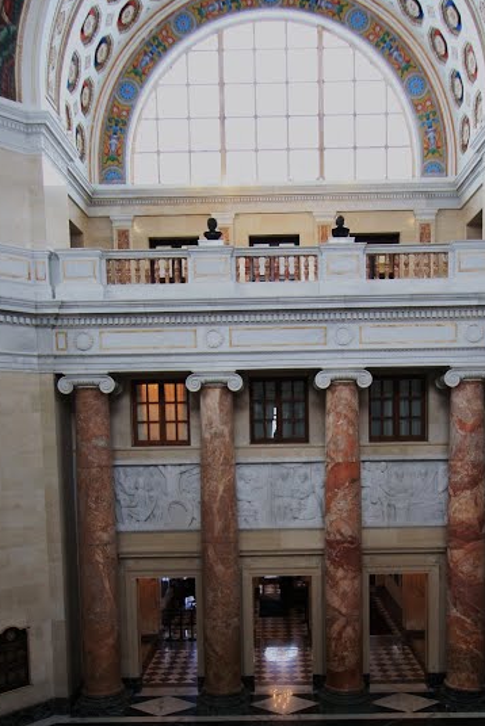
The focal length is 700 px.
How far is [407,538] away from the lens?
13243 mm

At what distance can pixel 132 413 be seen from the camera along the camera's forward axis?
13.8 meters

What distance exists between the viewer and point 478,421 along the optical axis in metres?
12.6

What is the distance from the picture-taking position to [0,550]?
12.0 meters

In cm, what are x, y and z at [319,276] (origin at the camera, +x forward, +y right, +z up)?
(1313, 141, 149)

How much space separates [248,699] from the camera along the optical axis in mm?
12582

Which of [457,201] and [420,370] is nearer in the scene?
[420,370]

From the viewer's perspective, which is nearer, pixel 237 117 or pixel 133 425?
pixel 133 425

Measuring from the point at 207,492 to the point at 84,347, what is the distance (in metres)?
3.46

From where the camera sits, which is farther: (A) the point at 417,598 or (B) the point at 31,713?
(A) the point at 417,598

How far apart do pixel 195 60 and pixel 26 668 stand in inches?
540

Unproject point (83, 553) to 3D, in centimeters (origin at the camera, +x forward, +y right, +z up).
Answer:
(1270, -297, -357)

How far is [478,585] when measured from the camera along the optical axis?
12.2 meters

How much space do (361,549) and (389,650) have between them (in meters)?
4.14

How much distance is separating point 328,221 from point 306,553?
25.0 feet

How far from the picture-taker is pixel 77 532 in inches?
514

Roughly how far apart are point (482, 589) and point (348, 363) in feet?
15.9

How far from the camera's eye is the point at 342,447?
504 inches

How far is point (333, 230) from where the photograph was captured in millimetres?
13370

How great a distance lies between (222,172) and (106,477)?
8038mm

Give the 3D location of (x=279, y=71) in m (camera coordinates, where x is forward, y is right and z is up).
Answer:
(17.35, 0.89, 6.54)
